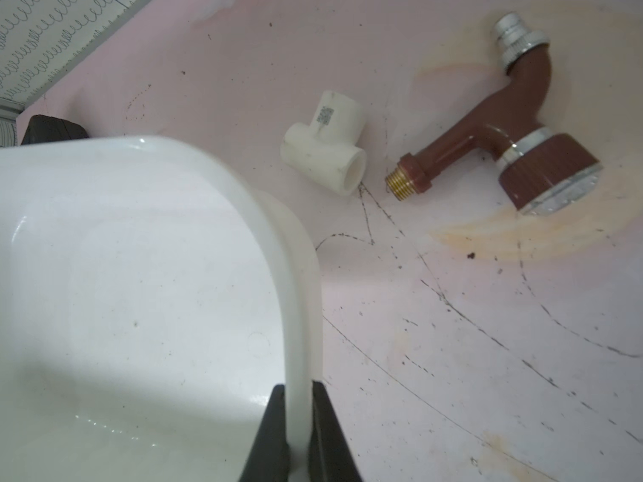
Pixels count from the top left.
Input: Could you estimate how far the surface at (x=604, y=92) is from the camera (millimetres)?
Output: 173 mm
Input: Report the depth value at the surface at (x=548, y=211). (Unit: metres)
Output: 0.162 m
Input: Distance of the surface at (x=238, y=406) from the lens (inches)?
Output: 5.8 in
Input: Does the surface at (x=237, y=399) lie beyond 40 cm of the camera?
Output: no
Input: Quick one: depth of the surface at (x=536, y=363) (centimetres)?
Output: 19.0 cm
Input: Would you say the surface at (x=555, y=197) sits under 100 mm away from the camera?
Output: no
